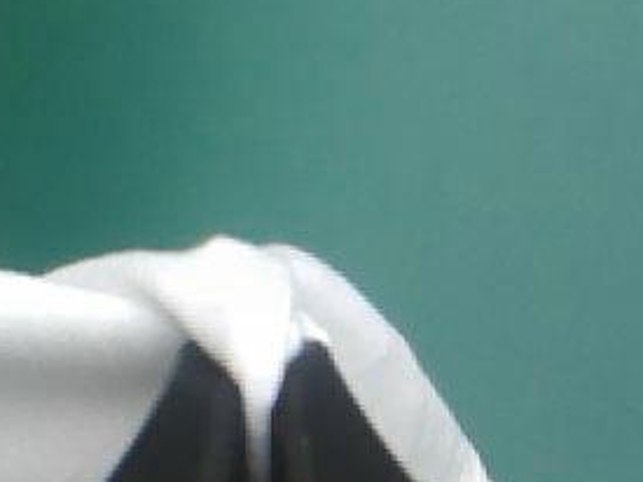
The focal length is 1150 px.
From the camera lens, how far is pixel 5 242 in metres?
0.53

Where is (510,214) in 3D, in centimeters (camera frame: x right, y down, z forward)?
(8.5, -1.3, 53.3)

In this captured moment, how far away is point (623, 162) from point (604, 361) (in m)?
0.10

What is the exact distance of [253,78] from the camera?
0.56 meters

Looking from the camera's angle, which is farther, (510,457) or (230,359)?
(510,457)

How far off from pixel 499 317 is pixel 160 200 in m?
0.16

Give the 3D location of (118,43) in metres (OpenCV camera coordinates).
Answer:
(-0.103, -0.100, 0.575)

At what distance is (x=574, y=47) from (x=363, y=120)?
0.358 feet

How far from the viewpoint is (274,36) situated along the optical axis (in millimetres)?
574

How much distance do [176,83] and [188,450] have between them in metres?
0.48

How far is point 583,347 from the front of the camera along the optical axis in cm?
50.8

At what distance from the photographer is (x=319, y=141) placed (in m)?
0.55

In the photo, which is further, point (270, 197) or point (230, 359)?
point (270, 197)

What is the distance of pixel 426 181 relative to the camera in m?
0.54

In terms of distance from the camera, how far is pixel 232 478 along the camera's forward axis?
0.10m

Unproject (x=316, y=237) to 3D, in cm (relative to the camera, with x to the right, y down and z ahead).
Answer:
(-0.2, -0.2, 53.0)

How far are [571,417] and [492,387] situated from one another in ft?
0.11

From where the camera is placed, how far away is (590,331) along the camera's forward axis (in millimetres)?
511

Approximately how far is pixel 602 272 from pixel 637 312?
0.072ft

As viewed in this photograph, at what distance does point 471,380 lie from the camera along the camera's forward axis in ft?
1.65
